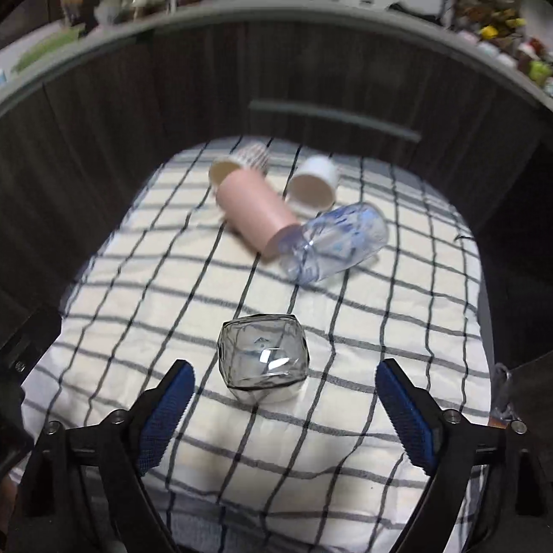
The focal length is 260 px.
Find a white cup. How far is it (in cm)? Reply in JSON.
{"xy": [312, 187], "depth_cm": 33.3}
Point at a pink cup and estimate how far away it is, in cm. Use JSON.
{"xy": [253, 208], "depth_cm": 29.3}
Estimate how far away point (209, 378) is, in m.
0.251
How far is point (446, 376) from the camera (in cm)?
25.4
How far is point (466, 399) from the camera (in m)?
0.240
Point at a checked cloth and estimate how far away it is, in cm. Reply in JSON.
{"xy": [314, 471], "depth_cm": 20.9}
